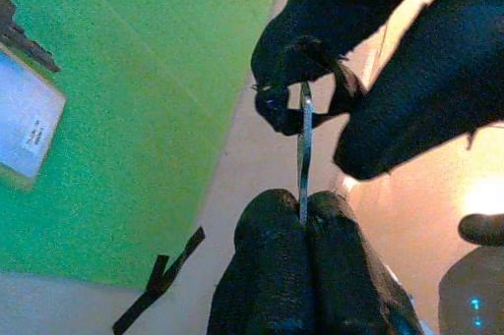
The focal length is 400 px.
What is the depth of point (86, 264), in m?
0.287
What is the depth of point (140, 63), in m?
0.298
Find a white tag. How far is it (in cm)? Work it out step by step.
Pixel: (35, 139)
Endpoints: (29, 150), (44, 119)
Apparent size = √((44 - 29)² + (150 - 119)²) = 34 px
True size ≈ 2.0 cm
Distance from the camera = focal length · true size / apparent size = 400 · 2.0 / 34 = 23.5 cm
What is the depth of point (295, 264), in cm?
7.0
